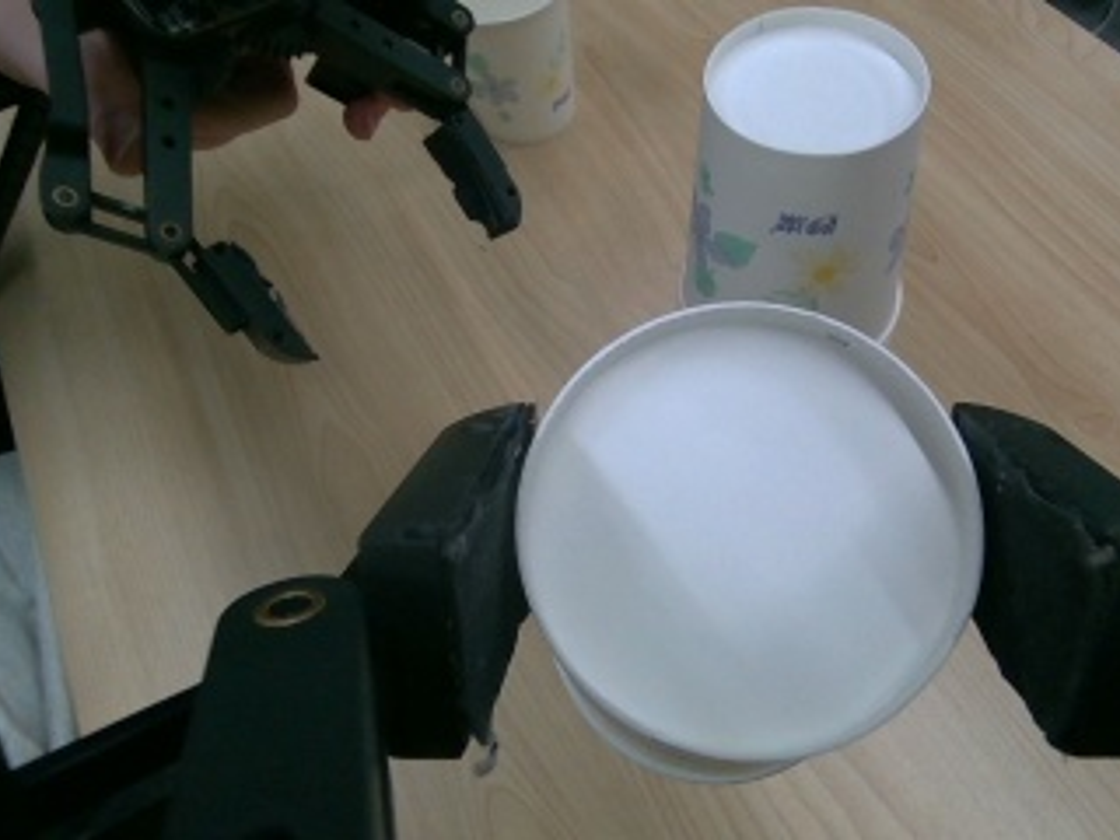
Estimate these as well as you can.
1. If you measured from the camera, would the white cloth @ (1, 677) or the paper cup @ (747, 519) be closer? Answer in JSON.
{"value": "paper cup"}
